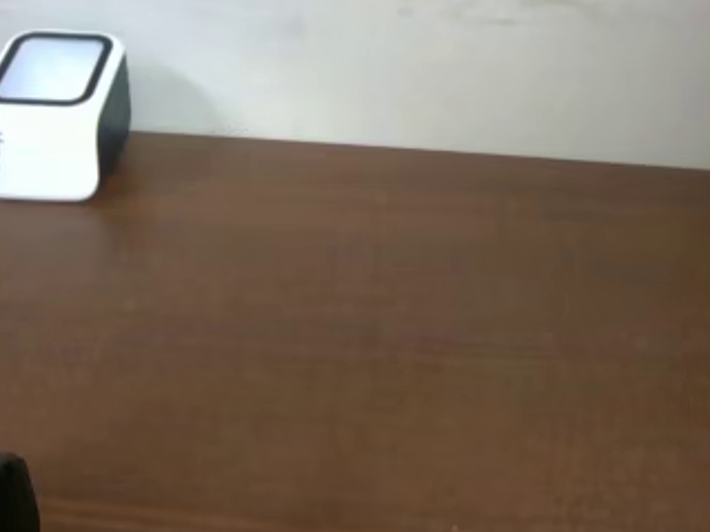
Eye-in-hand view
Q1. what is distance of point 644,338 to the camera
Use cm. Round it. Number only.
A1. 41

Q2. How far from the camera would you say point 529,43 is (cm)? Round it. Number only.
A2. 57

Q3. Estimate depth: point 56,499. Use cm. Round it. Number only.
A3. 30

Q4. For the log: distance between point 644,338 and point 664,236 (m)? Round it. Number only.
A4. 0.14

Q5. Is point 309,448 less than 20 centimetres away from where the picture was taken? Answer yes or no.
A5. no

